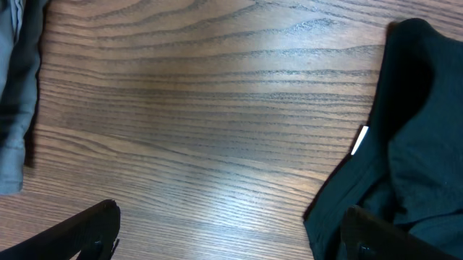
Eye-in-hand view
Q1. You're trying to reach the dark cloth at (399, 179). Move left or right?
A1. Should be right.

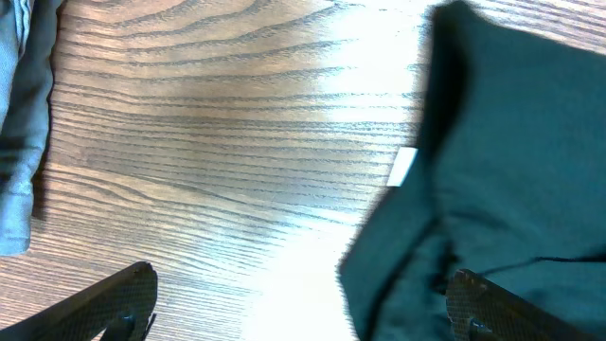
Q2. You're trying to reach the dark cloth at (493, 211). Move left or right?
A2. Should be right.

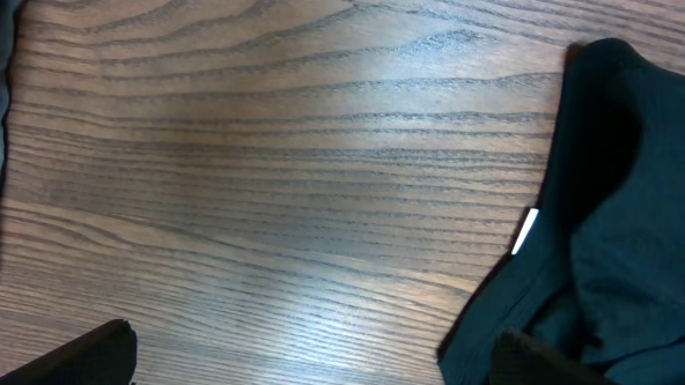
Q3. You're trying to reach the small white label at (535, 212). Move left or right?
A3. Should be right.

